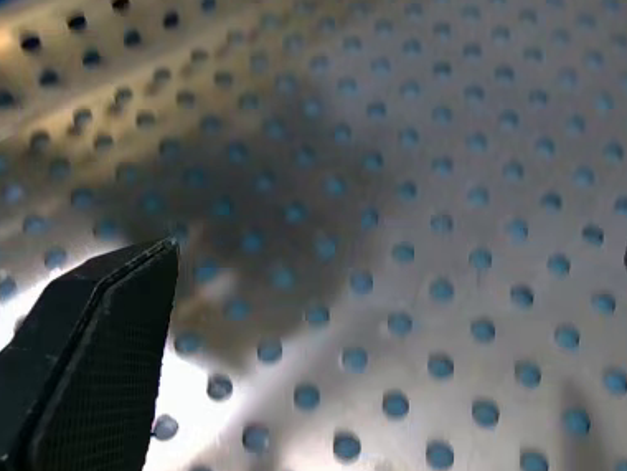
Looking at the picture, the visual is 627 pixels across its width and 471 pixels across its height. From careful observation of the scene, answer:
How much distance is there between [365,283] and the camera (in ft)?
0.554

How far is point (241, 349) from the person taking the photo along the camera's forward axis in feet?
0.526

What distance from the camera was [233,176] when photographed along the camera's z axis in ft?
0.619

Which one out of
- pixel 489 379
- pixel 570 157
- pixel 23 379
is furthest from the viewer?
pixel 570 157

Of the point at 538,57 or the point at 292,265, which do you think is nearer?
the point at 292,265

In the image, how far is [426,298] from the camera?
166mm

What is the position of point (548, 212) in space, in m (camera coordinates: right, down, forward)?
(0.066, -0.006, 0.179)

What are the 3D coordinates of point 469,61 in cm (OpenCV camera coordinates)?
(5.2, -5.7, 21.1)

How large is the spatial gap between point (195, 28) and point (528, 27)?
11.5cm

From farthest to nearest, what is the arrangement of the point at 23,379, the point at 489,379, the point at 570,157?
the point at 570,157
the point at 489,379
the point at 23,379

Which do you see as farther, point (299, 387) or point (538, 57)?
point (538, 57)

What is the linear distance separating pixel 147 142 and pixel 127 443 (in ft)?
0.428

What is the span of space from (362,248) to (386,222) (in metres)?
0.011

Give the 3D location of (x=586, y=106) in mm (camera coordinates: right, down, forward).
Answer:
(86, -40, 199)

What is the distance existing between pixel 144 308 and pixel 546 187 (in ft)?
0.437

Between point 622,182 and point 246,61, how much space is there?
12.2 centimetres

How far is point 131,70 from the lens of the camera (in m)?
0.208

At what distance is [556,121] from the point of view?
19.6 centimetres

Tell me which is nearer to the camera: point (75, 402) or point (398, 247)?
point (75, 402)

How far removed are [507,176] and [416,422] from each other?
0.251 feet

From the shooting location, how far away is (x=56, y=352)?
2.65 inches

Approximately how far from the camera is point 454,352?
15.8cm

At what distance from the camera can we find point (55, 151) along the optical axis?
0.193 metres
